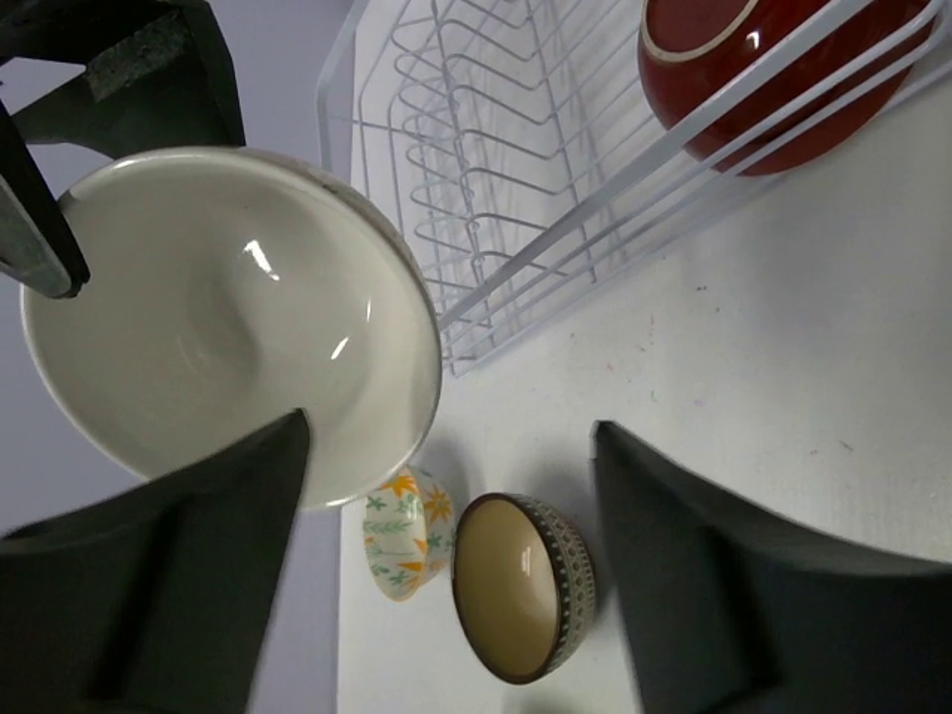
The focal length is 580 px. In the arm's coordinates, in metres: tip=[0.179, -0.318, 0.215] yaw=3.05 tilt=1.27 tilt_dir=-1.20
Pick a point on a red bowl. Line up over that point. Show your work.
Red bowl: pixel (699, 43)
Where the gripper would land: (831, 441)
Offset right in the picture ≈ 0.006 m (as if seen from straight overhead; perspective puts the point's pixel left of the landing spot)
Offset up in the picture ≈ 0.153 m
Picture right, in the arm's axes = (cos(yaw), sin(yaw)) = (cos(3.05), sin(3.05)) = (-0.996, 0.091)
Picture up, in the arm's axes = (-sin(yaw), cos(yaw)) = (-0.091, -0.996)
Move = offset right × picture right + offset up × picture up = 0.006 × (-0.996, 0.091) + 0.153 × (-0.091, -0.996) = (-0.020, -0.152) m
Goal = tip + move = (0.179, -0.318) + (-0.020, -0.152) = (0.159, -0.470) m
Distance to move = √((-0.020)² + (-0.152)²) = 0.153 m
Lined up before the move (within 0.02 m)? 0.153 ≥ 0.02, so no
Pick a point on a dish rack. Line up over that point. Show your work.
Dish rack: pixel (513, 149)
Where the gripper would land: (831, 441)
Offset right in the picture ≈ -0.221 m
Offset up in the picture ≈ 0.236 m
Picture right, in the arm's axes = (cos(yaw), sin(yaw)) = (cos(3.05), sin(3.05)) = (-0.996, 0.091)
Picture up, in the arm's axes = (-sin(yaw), cos(yaw)) = (-0.091, -0.996)
Move = offset right × picture right + offset up × picture up = -0.221 × (-0.996, 0.091) + 0.236 × (-0.091, -0.996) = (0.199, -0.255) m
Goal = tip + move = (0.179, -0.318) + (0.199, -0.255) = (0.378, -0.573) m
Distance to move = √(0.199² + (-0.255)²) = 0.323 m
Lined up before the move (within 0.02 m)? 0.323 ≥ 0.02, so no
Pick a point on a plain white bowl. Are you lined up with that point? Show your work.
Plain white bowl: pixel (253, 293)
Where the gripper would land: (831, 441)
Offset right in the picture ≈ -0.066 m
Offset up in the picture ≈ 0.045 m
Picture right, in the arm's axes = (cos(yaw), sin(yaw)) = (cos(3.05), sin(3.05)) = (-0.996, 0.091)
Picture up, in the arm's axes = (-sin(yaw), cos(yaw)) = (-0.091, -0.996)
Move = offset right × picture right + offset up × picture up = -0.066 × (-0.996, 0.091) + 0.045 × (-0.091, -0.996) = (0.062, -0.051) m
Goal = tip + move = (0.179, -0.318) + (0.062, -0.051) = (0.241, -0.369) m
Distance to move = √(0.062² + (-0.051)²) = 0.080 m
Lined up (within 0.02 m)? 0.080 ≥ 0.02, so no
